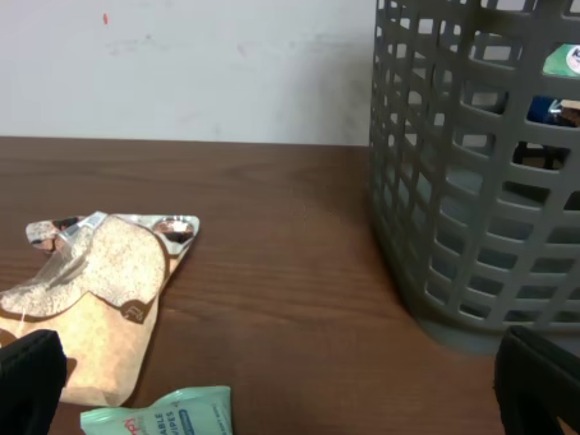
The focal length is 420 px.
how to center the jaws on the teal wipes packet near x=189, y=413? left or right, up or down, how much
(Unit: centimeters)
3.8 centimetres left / 12.8 centimetres down
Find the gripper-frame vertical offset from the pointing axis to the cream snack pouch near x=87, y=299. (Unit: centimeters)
12.4 centimetres down
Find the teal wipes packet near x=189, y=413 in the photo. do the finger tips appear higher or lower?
Higher
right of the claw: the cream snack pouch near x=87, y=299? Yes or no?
No
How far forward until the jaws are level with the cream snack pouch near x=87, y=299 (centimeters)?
17.7 centimetres
